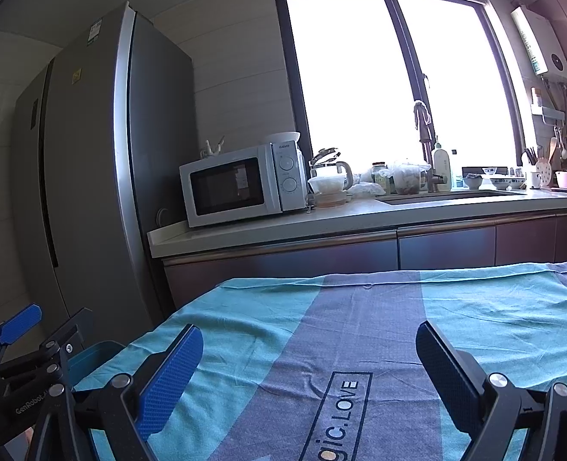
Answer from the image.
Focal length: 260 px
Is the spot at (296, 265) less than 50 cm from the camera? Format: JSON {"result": false}
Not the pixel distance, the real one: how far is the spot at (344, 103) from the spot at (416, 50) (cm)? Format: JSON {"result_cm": 60.0}
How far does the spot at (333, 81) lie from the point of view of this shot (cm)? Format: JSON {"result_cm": 124.0}
